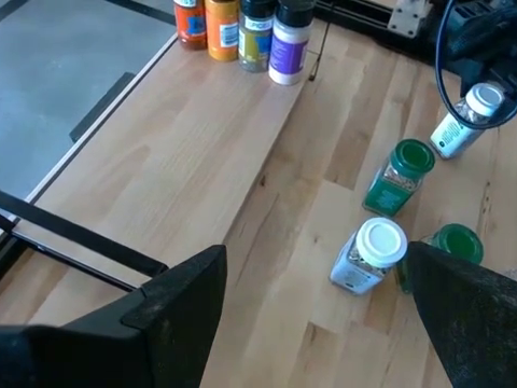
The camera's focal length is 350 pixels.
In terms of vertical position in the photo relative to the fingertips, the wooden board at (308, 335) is further down.
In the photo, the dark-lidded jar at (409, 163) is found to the right of the gripper.
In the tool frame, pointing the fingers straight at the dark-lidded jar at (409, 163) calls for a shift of 0.12m right and 0.04m down.
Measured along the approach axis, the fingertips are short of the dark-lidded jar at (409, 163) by 0.26m.
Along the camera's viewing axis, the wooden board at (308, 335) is 0.37m out.
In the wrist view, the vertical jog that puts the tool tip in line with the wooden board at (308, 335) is 0.21m down.
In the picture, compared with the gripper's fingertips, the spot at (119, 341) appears lower.
